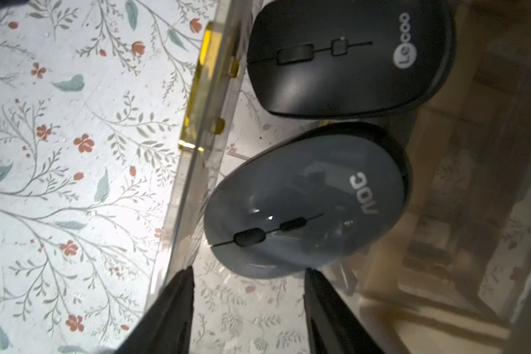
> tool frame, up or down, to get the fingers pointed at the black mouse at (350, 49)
up
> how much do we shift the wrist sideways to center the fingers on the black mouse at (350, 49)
right: 0.044 meters
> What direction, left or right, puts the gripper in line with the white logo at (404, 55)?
right
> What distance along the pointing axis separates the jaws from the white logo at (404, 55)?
0.044 meters
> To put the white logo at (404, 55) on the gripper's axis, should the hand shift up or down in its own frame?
up
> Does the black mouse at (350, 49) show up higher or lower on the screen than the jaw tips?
higher
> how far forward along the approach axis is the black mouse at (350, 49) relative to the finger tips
0.053 meters
